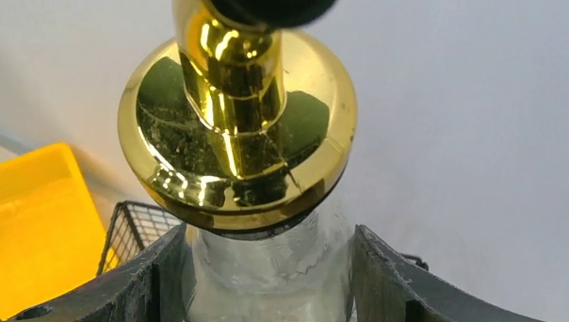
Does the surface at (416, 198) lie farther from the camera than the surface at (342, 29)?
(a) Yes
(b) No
(a)
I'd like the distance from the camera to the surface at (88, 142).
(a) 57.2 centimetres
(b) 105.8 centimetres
(a)
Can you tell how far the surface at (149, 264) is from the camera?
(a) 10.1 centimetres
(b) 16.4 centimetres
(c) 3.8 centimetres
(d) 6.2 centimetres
(a)
